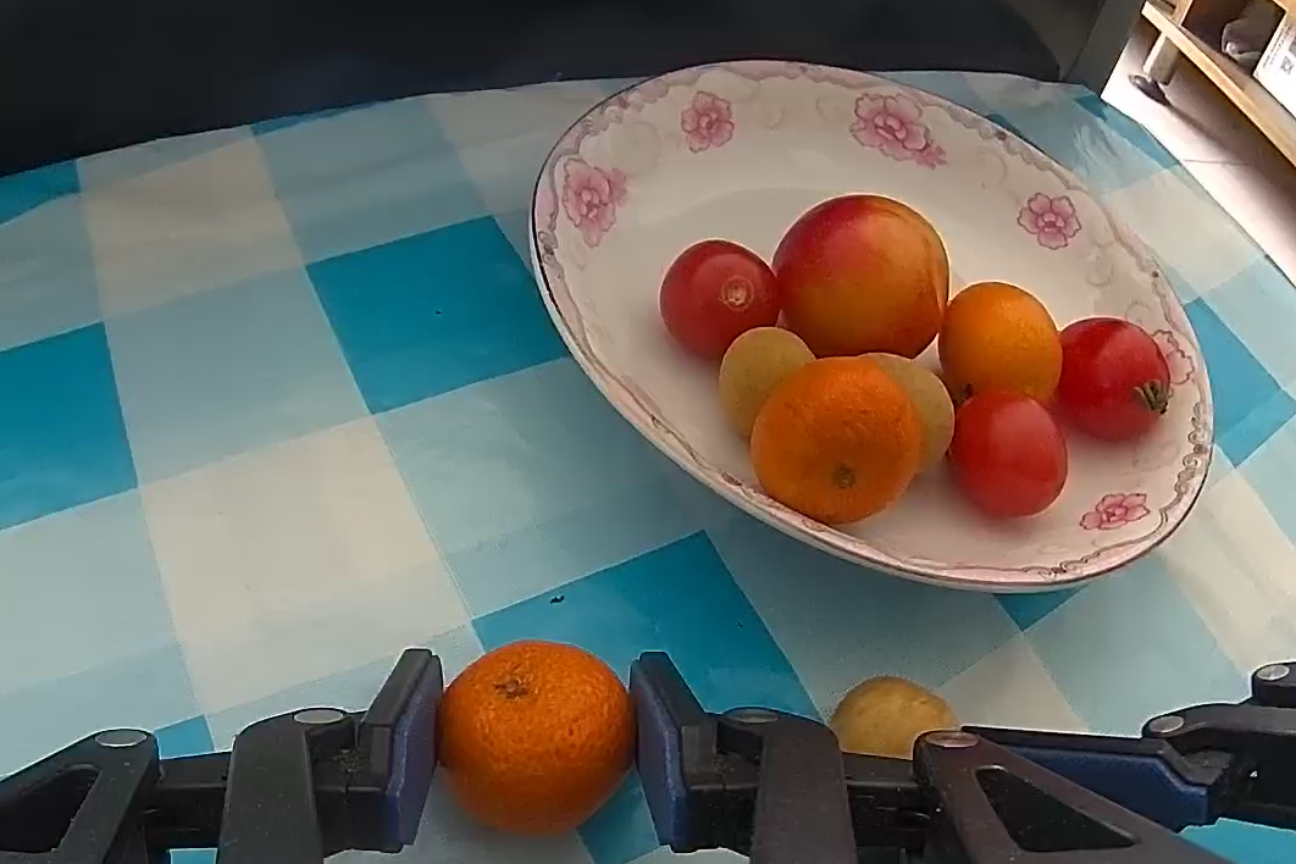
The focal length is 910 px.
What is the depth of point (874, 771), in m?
0.099
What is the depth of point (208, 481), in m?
0.191
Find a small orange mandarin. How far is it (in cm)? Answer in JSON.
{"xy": [536, 732], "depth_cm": 13.3}
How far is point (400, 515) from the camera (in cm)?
19.2
